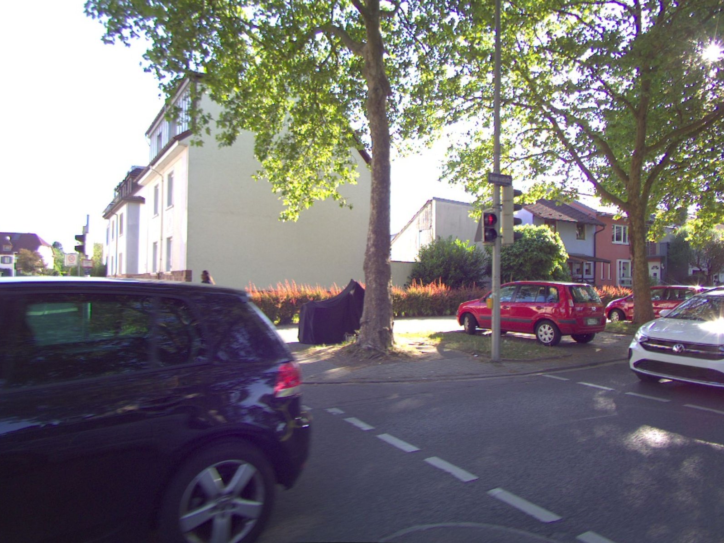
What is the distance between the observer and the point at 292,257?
21.5 meters

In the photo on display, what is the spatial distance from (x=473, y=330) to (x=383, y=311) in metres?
4.56

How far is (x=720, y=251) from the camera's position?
3246 centimetres

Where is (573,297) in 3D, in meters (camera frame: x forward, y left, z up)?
(10.74, -5.00, -0.58)

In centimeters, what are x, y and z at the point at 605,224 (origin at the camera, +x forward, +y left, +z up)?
(3613, -1923, 356)

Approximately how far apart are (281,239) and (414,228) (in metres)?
10.3

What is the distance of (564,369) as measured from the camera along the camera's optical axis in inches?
309

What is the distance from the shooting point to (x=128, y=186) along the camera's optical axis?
31.6 m

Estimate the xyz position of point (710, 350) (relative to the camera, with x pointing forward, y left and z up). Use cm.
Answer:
(612, -463, -101)

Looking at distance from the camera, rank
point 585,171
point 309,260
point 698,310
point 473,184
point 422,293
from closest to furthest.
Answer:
1. point 698,310
2. point 585,171
3. point 422,293
4. point 473,184
5. point 309,260

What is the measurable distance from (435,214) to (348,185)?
21.6 ft

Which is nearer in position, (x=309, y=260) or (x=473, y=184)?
(x=473, y=184)

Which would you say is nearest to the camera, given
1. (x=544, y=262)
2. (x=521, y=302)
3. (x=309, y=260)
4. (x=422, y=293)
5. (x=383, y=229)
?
(x=383, y=229)

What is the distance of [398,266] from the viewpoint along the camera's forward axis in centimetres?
2552

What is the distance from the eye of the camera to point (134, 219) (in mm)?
32160

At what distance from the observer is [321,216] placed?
73.7 ft

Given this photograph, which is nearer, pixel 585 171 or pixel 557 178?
pixel 585 171

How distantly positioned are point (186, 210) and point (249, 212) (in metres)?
2.83

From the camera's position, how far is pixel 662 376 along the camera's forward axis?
729 cm

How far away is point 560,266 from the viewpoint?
29148mm

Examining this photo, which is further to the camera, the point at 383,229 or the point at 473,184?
the point at 473,184

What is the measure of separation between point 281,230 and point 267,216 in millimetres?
947

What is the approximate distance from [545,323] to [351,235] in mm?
13951
